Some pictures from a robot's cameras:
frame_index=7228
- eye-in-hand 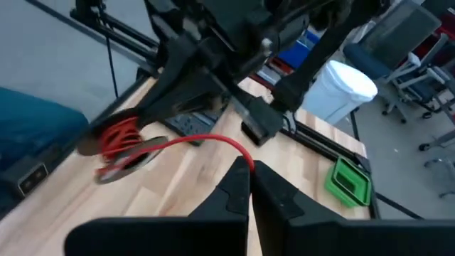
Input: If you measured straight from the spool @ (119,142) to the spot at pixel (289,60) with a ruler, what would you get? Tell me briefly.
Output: ~1.969 m
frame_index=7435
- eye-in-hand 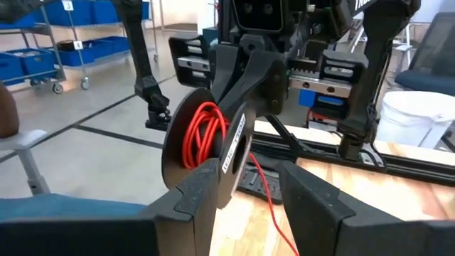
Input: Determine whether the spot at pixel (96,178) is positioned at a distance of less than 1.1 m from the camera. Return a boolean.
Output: false
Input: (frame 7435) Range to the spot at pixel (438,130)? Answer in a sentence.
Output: I'd say 1.487 m.
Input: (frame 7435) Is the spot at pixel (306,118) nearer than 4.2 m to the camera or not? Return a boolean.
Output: true
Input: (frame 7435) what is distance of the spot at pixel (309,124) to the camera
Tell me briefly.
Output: Approximately 2.182 m.
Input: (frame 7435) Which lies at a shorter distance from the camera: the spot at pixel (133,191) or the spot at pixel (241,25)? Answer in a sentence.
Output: The spot at pixel (241,25) is closest.
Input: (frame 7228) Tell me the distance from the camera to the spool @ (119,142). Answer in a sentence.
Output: The spool @ (119,142) sits about 0.181 m away.
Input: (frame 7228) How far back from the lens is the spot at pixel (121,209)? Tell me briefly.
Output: Around 0.396 m.
